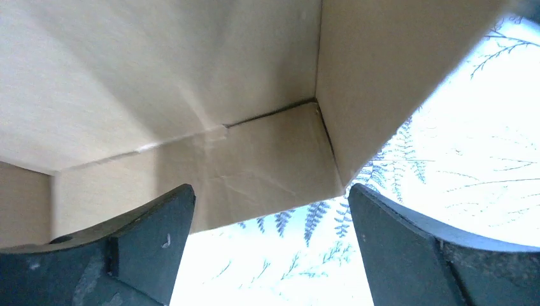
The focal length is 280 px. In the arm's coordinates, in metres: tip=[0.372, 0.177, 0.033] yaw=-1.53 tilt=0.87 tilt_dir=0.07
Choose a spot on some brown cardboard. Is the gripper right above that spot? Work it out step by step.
Brown cardboard: pixel (257, 166)
Where the gripper would land: (273, 185)
Error right in the picture ≈ -0.011 m
Error up in the picture ≈ 0.012 m
Picture right, in the arm's axes = (cos(yaw), sin(yaw)) = (cos(-1.53), sin(-1.53)) = (0.041, -0.999)
Picture up, in the arm's axes = (-sin(yaw), cos(yaw)) = (0.999, 0.041)
Move = error right × picture right + error up × picture up = -0.011 × (0.041, -0.999) + 0.012 × (0.999, 0.041) = (0.012, 0.011) m
Target = tip + move = (0.372, 0.177) + (0.012, 0.011) = (0.384, 0.188) m
Length of the move = √(0.012² + 0.011²) = 0.016 m
Lined up (within 0.02 m)? 0.016 < 0.02, so yes
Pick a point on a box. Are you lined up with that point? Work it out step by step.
Box: pixel (233, 135)
Where the gripper would land: (273, 185)
Error right in the picture ≈ -0.026 m
Error up in the picture ≈ 0.032 m
Picture right, in the arm's axes = (cos(yaw), sin(yaw)) = (cos(-1.53), sin(-1.53)) = (0.041, -0.999)
Picture up, in the arm's axes = (-sin(yaw), cos(yaw)) = (0.999, 0.041)
Move = error right × picture right + error up × picture up = -0.026 × (0.041, -0.999) + 0.032 × (0.999, 0.041) = (0.031, 0.027) m
Target = tip + move = (0.372, 0.177) + (0.031, 0.027) = (0.403, 0.204) m
Length of the move = √(0.031² + 0.027²) = 0.041 m
Lined up (within 0.02 m)? 0.041 ≥ 0.02, so no
